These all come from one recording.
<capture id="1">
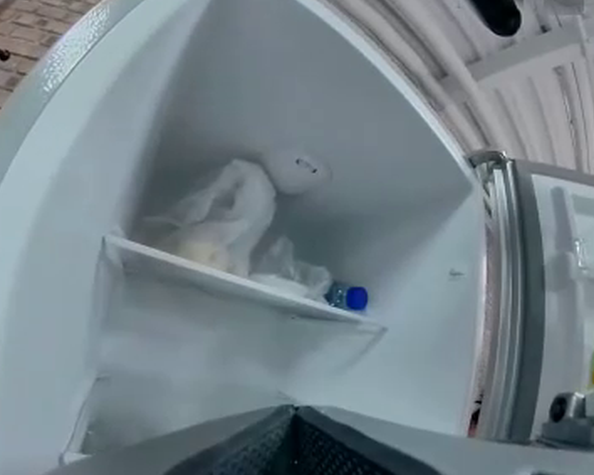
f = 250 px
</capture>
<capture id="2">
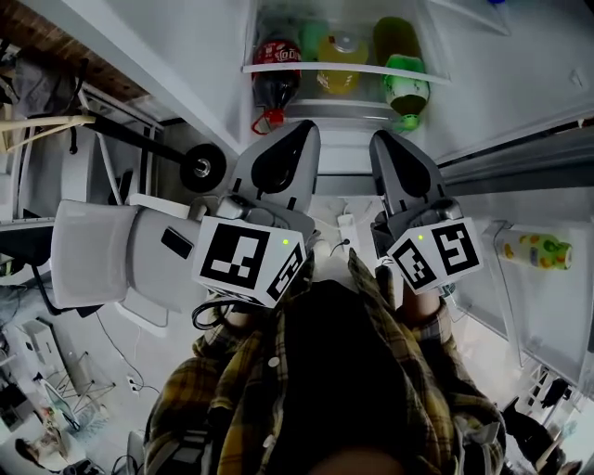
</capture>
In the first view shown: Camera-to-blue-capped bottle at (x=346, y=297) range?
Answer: 415 mm
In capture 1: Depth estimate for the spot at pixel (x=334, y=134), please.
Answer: 326 mm
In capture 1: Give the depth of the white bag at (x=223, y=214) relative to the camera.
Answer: 371 mm
